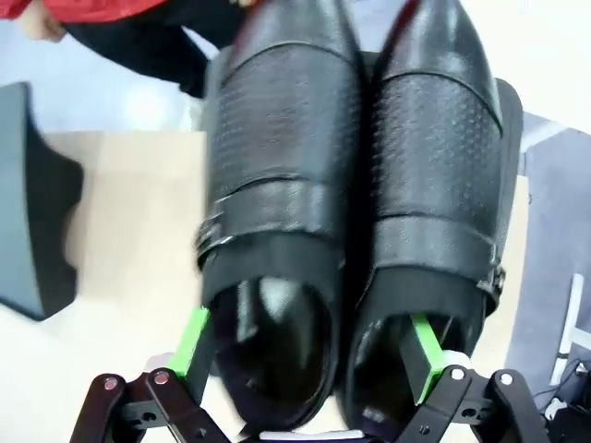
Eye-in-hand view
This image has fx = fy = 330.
Operator: Which is the closer of the two, the spot at pixel (14,258) or the spot at pixel (376,289)? Tell me briefly.
Robot: The spot at pixel (376,289).
Operator: The spot at pixel (529,245) vs the spot at pixel (183,159): is the first one nearer the camera?
Robot: No
Operator: Find which of the spot at pixel (44,65) and the spot at pixel (416,167) lies farther from the camera. Tell me briefly.
Robot: the spot at pixel (44,65)
Operator: Does the spot at pixel (115,329) fall at a range of less than 700 mm from the camera?
Robot: Yes
